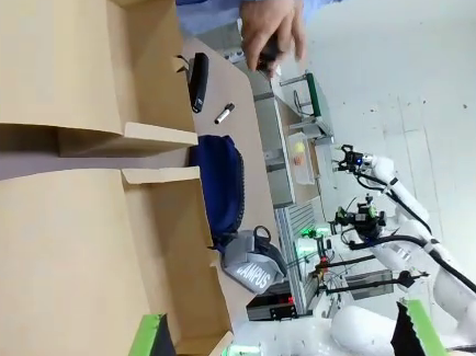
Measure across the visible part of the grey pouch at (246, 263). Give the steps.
Actual span ≈ 11.0 cm
Edge pixels: (228, 273), (277, 248)
Apparent span = √((277 - 228)² + (273 - 248)²) = 55 px
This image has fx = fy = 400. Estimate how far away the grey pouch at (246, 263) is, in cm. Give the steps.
Distance from the camera = focal length · actual span / apparent span = 400 · 11.0 / 55 = 80.0 cm
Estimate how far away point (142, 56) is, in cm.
53.9
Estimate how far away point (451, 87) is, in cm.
320.0
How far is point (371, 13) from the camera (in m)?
3.066
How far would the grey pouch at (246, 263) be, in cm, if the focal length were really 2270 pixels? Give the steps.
Distance from the camera = focal length · actual span / apparent span = 2270 · 11.0 / 55 = 454.0 cm
